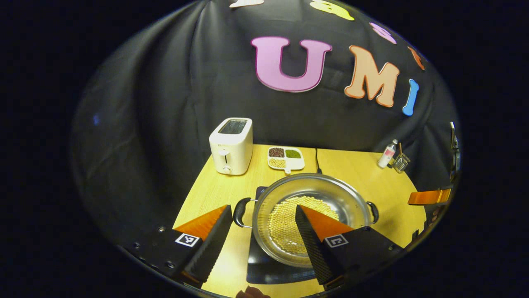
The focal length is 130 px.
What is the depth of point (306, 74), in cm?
43.2
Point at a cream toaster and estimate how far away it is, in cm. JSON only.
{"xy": [232, 135], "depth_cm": 42.3}
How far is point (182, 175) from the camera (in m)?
0.600
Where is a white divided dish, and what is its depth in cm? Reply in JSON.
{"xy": [294, 164], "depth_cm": 54.4}
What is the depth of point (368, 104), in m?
0.460
